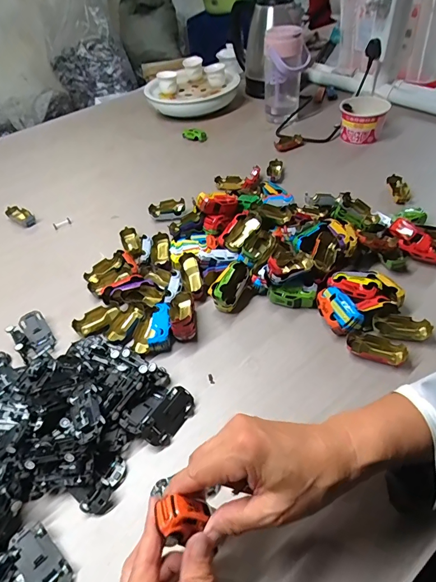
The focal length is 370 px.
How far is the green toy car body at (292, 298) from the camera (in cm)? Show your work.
Endpoints: (268, 297), (316, 295)
Actual size ≈ 6.5 cm
Size in pixels = √((316 − 268)² + (297 − 295)²) = 48 px
Depth = focal length × actual size / size in pixels = 370 × 6.5 / 48 = 50.1 cm
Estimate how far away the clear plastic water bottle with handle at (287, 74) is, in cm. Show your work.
Endpoints: (282, 26), (283, 122)
Actual size ≈ 20.7 cm
Size in pixels = √((283 − 282)² + (122 − 26)²) = 96 px
Depth = focal length × actual size / size in pixels = 370 × 20.7 / 96 = 79.8 cm
